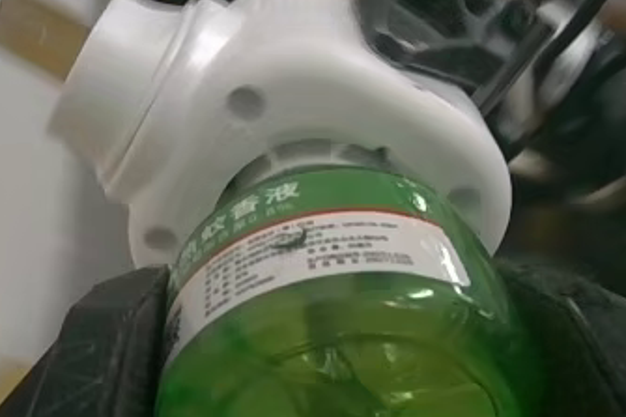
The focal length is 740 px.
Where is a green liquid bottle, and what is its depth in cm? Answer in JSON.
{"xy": [342, 395], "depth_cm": 7.6}
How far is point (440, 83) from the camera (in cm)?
11.5
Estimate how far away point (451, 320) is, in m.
0.07
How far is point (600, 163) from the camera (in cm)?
29.1
